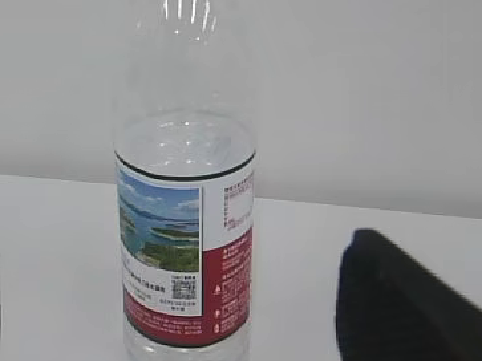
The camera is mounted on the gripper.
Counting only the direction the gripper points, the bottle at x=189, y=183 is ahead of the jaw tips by 128 mm.
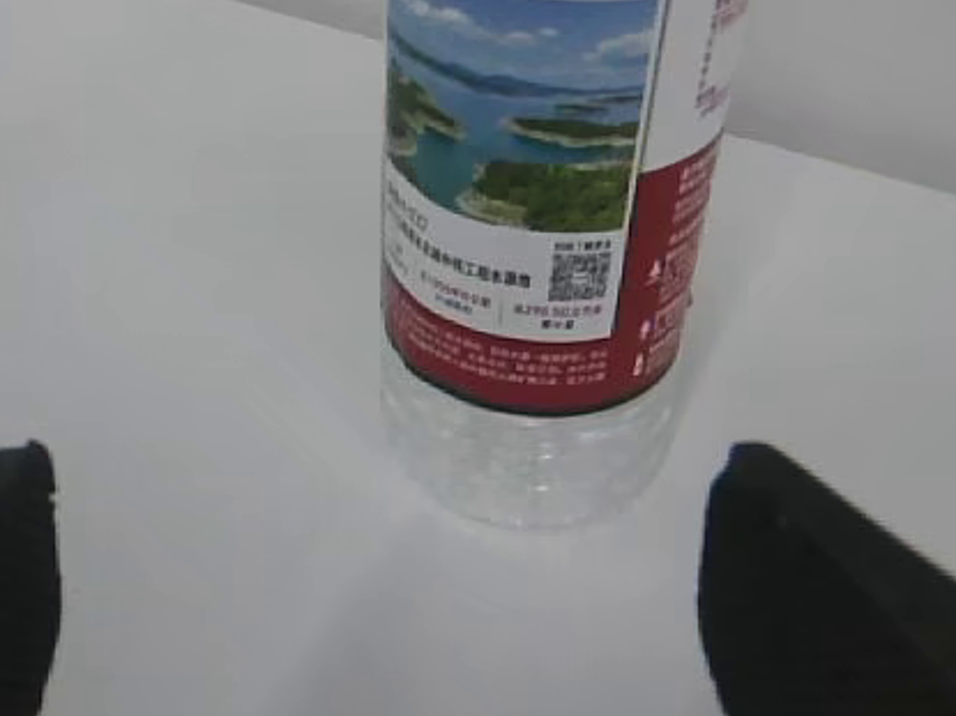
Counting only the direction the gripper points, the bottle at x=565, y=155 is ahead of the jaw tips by 71 mm.
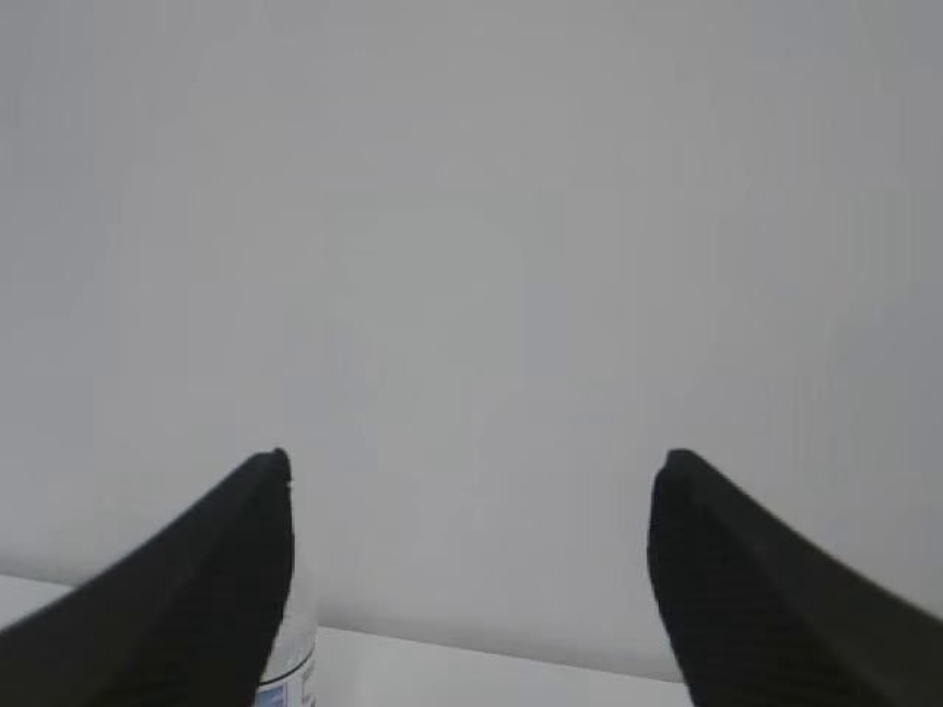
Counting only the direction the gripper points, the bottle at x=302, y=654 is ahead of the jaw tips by 178 mm.
